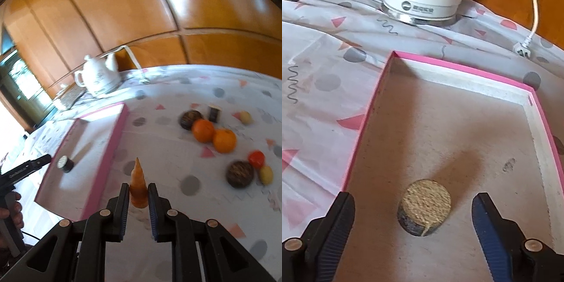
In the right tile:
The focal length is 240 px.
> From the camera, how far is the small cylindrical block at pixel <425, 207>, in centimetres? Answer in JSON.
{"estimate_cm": 15.5}
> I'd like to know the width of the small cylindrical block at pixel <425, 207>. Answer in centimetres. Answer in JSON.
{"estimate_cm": 3.3}
